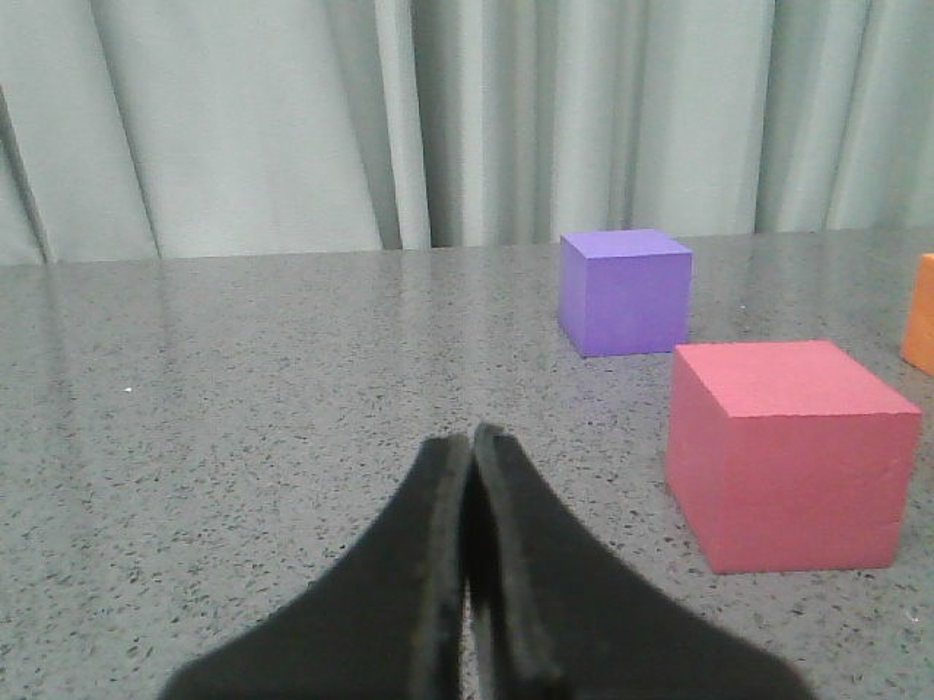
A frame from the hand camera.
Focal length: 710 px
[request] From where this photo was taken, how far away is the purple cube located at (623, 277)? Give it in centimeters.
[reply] Around 39.7 cm.
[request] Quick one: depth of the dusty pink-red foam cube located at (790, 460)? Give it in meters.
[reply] I'd estimate 0.225 m.
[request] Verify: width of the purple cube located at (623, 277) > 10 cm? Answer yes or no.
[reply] no
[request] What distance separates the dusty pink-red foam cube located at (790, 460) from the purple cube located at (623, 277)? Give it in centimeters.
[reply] Approximately 18.5 cm.
